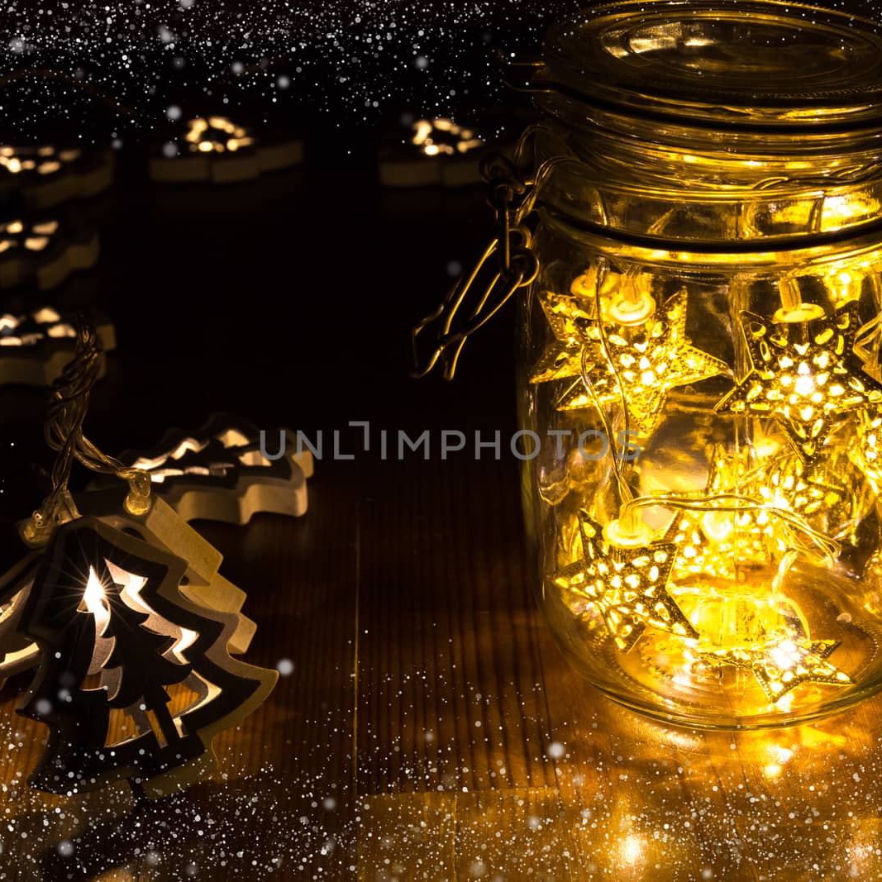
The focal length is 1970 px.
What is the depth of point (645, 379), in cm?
42.3
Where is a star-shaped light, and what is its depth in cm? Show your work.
Position in the image: (625, 356)
Opposite edges: (535, 366), (725, 364)
Span in pixels = √((725 - 535)² + (366 - 364)²) = 190 px
Physical span ≈ 4.1 cm
Distance from the camera = focal length · physical span / span in pixels = 1970 · 4.1 / 190 = 42.5 cm
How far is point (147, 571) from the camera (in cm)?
42.0
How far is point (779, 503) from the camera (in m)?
0.444
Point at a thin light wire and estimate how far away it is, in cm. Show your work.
Position in the image: (76, 439)
Opposite edges: (73, 516), (81, 323)
Span in pixels = √((81 - 73)² + (516 - 323)²) = 193 px
Physical span ≈ 4.2 cm
Distance from the camera = focal length · physical span / span in pixels = 1970 · 4.2 / 193 = 42.9 cm
